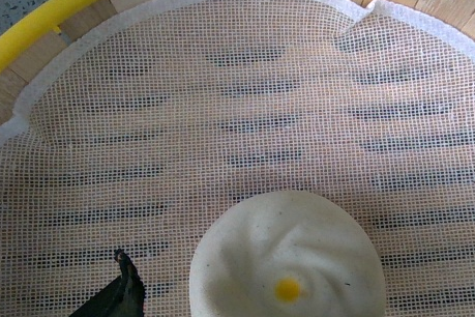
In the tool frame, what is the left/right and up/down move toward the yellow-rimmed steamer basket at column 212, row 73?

30 mm left / 32 mm up

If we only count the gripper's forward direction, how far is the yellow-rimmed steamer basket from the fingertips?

about 73 mm

